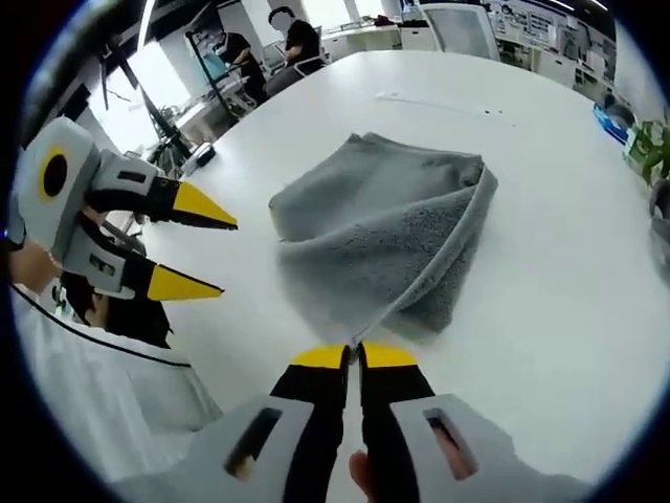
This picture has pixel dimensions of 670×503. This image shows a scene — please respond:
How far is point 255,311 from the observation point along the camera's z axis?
0.21 m

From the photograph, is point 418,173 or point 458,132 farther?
point 458,132

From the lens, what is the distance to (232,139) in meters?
0.50

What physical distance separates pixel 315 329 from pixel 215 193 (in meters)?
0.34

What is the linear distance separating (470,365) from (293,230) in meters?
0.20

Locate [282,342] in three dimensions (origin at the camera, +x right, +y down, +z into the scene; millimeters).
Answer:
(-61, 92, 189)

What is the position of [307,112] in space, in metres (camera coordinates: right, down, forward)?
(-0.091, -0.308, 0.447)

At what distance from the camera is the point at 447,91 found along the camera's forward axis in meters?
0.36

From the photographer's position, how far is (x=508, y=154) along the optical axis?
23.3 cm

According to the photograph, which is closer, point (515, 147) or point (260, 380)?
point (260, 380)

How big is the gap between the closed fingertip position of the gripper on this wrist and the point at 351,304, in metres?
0.06

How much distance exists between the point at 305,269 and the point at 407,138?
24.0cm

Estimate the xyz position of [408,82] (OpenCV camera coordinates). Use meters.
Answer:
(0.155, -0.404, 0.427)

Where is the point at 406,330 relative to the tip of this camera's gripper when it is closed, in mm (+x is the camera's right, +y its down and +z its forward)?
(38, 15, 39)

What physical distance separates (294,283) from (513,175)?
0.968 ft

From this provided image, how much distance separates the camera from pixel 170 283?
9.8 cm

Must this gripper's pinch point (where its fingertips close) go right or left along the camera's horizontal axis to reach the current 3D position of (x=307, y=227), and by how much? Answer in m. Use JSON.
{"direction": "left", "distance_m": 0.048}

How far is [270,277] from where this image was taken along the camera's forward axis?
23.1 cm

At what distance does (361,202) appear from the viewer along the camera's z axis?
21.8cm

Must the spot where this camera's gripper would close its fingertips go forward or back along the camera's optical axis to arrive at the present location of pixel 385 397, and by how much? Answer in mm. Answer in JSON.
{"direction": "back", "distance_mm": 67}

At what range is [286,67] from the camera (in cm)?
161.9

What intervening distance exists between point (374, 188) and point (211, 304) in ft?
0.78

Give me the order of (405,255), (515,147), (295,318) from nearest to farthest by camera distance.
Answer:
(405,255) → (295,318) → (515,147)

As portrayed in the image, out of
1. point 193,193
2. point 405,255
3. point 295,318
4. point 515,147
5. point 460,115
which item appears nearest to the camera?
point 193,193

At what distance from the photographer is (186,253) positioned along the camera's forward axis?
304 mm

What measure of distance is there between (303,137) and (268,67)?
399.0 cm

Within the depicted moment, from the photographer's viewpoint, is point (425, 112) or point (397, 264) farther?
point (425, 112)
